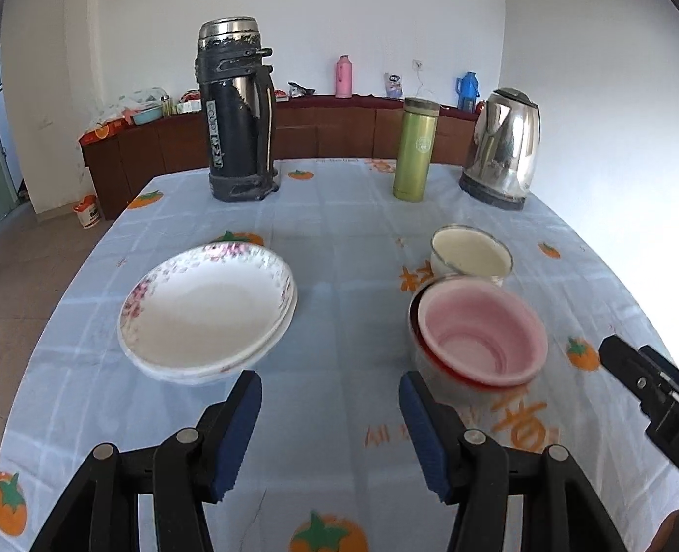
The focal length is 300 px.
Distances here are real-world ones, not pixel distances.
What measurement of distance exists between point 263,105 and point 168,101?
7.234 feet

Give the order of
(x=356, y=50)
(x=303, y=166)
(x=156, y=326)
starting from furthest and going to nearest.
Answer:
(x=356, y=50) > (x=303, y=166) > (x=156, y=326)

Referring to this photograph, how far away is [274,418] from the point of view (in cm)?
22.2

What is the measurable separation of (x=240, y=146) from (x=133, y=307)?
12.57 inches

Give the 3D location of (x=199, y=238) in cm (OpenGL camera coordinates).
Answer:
(-20.9, 6.0, -41.9)

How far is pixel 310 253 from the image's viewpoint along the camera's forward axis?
0.394m

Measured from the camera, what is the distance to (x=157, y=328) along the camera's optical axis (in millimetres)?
265

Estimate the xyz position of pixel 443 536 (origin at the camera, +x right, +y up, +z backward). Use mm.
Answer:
(79, -184, -147)

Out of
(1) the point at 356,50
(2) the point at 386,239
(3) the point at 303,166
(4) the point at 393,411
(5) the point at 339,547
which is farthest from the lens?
(1) the point at 356,50

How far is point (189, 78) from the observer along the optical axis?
1904mm

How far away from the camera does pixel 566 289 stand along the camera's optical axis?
36.6cm

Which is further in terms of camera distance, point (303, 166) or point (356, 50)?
point (356, 50)

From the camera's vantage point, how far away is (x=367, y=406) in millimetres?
235

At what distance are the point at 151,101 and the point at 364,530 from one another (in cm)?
277.4

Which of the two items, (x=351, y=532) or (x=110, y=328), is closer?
(x=351, y=532)

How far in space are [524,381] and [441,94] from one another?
8.845 ft

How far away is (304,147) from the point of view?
6.733 feet

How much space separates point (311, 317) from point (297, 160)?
49.3 centimetres

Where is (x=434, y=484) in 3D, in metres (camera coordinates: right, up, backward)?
(0.026, -0.055, -0.063)

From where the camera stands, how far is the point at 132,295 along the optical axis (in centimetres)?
25.7

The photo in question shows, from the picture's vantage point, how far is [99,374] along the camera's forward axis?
0.756ft

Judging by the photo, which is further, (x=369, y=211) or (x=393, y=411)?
(x=369, y=211)

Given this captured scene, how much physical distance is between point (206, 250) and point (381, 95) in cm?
243.5
